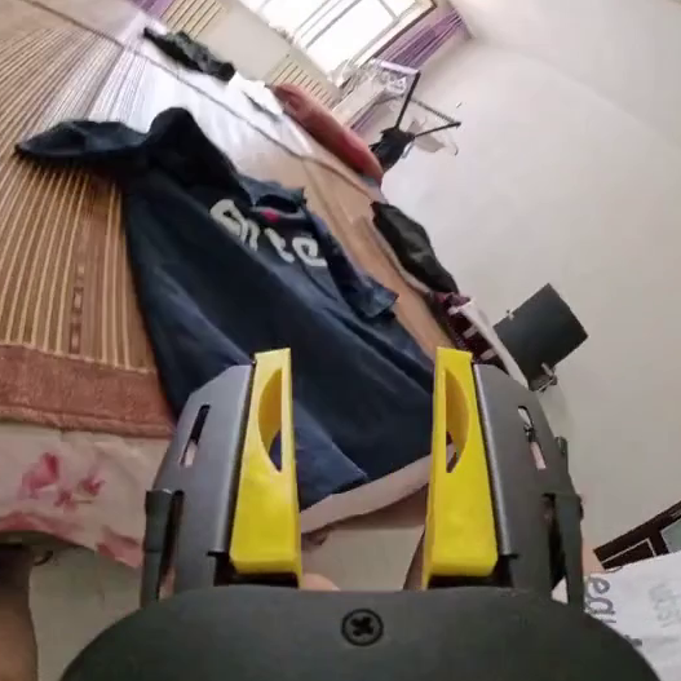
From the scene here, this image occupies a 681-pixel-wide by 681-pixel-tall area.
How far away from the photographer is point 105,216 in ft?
1.380

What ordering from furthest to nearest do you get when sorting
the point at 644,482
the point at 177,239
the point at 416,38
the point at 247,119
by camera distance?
the point at 416,38
the point at 644,482
the point at 247,119
the point at 177,239

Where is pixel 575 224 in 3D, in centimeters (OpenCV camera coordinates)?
(248.6, -125.6, 328.4)

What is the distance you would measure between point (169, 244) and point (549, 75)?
530.6cm

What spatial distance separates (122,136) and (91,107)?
0.244 m

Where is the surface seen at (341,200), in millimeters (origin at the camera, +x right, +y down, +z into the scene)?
(2, -537, 1348)

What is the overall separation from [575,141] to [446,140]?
5.014 ft

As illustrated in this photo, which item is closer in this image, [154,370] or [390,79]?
[154,370]

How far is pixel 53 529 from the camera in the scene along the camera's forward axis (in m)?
0.275

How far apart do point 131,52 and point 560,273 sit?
3905 mm

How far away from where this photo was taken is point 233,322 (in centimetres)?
49.1

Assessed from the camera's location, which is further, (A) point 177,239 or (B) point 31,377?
(A) point 177,239

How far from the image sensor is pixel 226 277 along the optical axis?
0.511 meters

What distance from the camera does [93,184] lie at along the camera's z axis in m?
0.434

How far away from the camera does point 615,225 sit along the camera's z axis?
3.002 meters

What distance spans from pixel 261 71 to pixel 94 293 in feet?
17.204

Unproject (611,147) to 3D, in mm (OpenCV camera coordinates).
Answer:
(2947, -2143, 3002)

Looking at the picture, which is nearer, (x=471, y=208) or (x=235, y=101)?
(x=235, y=101)

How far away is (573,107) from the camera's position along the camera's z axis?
10.788ft

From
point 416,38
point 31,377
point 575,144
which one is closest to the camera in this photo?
point 31,377

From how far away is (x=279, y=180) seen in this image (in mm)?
1037

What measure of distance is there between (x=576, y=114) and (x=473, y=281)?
2.451 metres

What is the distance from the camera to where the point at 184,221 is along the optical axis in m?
0.495
